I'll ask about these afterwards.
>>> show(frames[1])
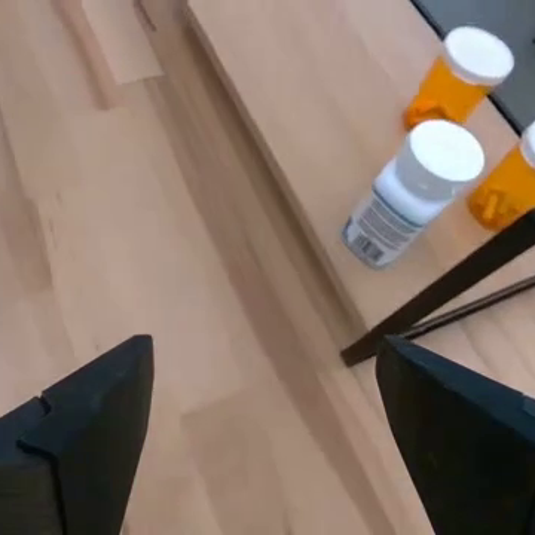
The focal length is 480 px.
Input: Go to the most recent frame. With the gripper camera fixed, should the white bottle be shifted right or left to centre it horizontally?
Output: Left.
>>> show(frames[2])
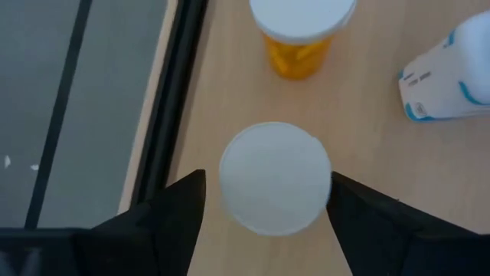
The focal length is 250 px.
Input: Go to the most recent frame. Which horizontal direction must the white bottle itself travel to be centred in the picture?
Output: Left.
